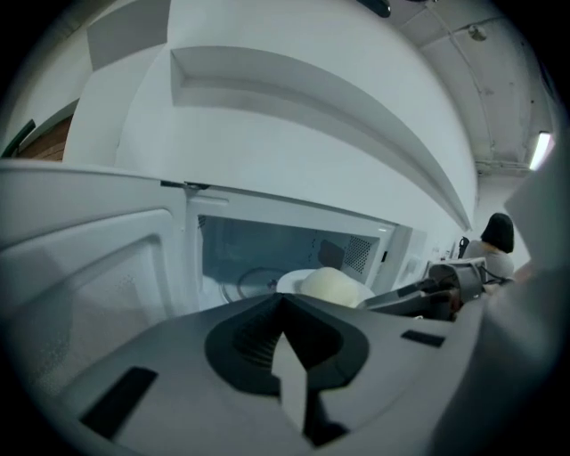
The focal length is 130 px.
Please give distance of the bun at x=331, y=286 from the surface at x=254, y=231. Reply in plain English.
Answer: Somewhere around 0.287 m.
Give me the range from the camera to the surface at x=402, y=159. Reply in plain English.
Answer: I'd estimate 0.608 m.
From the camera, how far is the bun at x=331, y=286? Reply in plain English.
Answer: Depth: 0.160 m.
